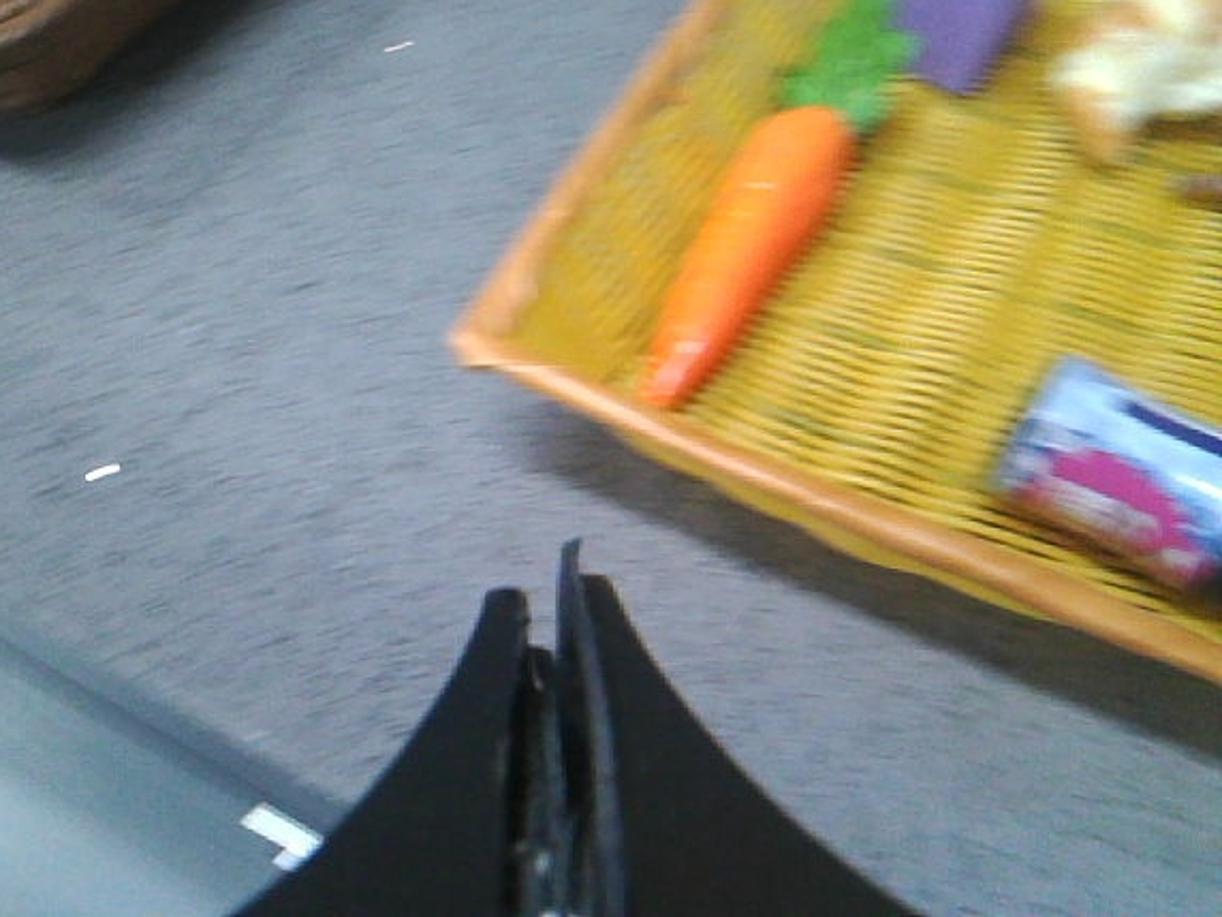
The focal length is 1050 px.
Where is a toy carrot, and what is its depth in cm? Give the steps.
Position in the image: (782, 180)
Opposite edges: (729, 166), (821, 224)
Apparent size = sqrt((821 - 729)^2 + (224 - 166)^2) = 109 px
Real size ≈ 4.0 cm
Distance from the camera = focal length * real size / apparent size = 1050 * 4.0 / 109 = 38.5 cm
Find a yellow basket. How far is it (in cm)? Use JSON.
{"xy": [981, 255], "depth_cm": 40.5}
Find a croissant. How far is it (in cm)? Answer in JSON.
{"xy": [1144, 60], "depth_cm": 40.6}
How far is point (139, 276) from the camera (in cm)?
41.0
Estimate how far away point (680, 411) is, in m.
0.358
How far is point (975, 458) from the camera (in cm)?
34.9
